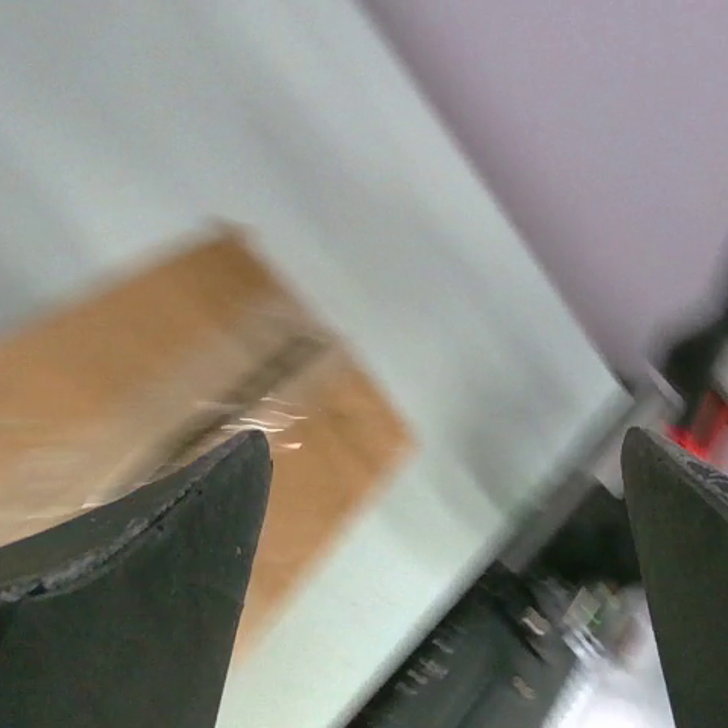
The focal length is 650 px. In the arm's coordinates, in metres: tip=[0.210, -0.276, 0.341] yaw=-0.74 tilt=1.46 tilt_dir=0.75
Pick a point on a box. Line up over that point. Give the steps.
Box: at (185, 357)
Going straight down, the gripper lands at: (107, 634)
Offset right in the picture ≈ -0.036 m, ignoring height (the point only appears right of the landing spot because of the viewpoint)
Offset up in the picture ≈ 0.070 m
Picture right, in the arm's axes = (cos(yaw), sin(yaw)) = (cos(-0.74), sin(-0.74)) = (0.738, -0.674)
Picture up, in the arm's axes = (-sin(yaw), cos(yaw)) = (0.674, 0.738)
Move = offset right × picture right + offset up × picture up = -0.036 × (0.738, -0.674) + 0.070 × (0.674, 0.738) = (0.021, 0.076) m
Goal = tip + move = (0.210, -0.276) + (0.021, 0.076) = (0.231, -0.200) m
Distance to move = √(0.021² + 0.076²) = 0.079 m
Already lined up (within 0.02 m)? 0.079 ≥ 0.02, so no
